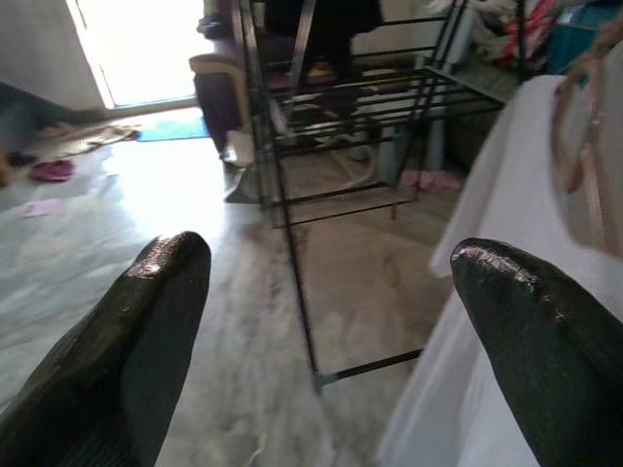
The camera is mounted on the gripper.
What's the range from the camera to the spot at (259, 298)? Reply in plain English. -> Looking through the camera, the spot at (259, 298) is about 115.9 cm away.
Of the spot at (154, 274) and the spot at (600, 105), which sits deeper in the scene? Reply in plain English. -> Of the spot at (154, 274) and the spot at (600, 105), the camera is farther from the spot at (600, 105).
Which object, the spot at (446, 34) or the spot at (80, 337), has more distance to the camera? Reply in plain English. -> From the camera's viewpoint, the farther of the spot at (446, 34) and the spot at (80, 337) is the spot at (446, 34).
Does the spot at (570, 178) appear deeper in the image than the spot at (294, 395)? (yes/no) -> no
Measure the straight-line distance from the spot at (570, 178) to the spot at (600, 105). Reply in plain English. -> A straight line from the spot at (570, 178) to the spot at (600, 105) would be 4.5 cm long.
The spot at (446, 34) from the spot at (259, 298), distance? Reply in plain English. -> The segment joining the spot at (446, 34) and the spot at (259, 298) has a length of 92.5 cm.
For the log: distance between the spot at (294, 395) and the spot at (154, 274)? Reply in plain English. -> The 3D distance between the spot at (294, 395) and the spot at (154, 274) comes to 90.7 cm.
